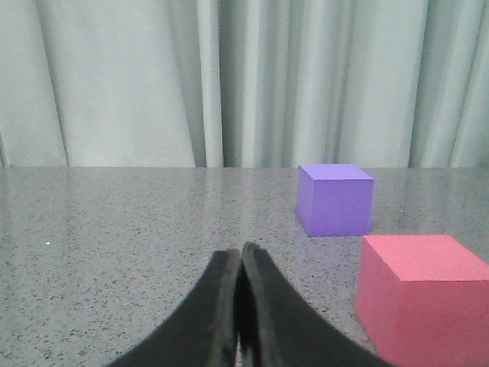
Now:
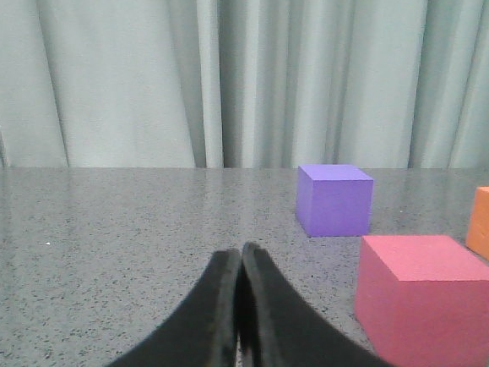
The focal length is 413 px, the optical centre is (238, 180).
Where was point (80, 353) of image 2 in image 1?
[80, 353]
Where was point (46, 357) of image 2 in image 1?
[46, 357]
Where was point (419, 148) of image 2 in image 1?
[419, 147]
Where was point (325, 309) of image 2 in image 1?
[326, 310]
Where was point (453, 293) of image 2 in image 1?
[455, 293]
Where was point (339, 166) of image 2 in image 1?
[340, 165]
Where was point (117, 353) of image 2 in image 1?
[117, 353]
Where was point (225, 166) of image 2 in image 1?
[225, 165]
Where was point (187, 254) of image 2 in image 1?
[187, 254]
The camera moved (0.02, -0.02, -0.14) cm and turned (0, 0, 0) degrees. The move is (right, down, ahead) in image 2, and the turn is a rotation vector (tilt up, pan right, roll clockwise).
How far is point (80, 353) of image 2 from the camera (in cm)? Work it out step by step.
Same point in image 1: (80, 353)
Lens distortion: small
Corrected for the turn = (80, 353) rotated by (0, 0, 0) degrees = (80, 353)
Disparity in x = 80 - 80 = 0 px, too small to triangulate
Depth: about 24.9 cm
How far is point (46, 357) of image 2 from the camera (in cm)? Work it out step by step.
Same point in image 1: (46, 357)
Lens distortion: small
Corrected for the turn = (46, 357) rotated by (0, 0, 0) degrees = (46, 357)
Disparity in x = 46 - 46 = 0 px, too small to triangulate
Depth: about 24.6 cm
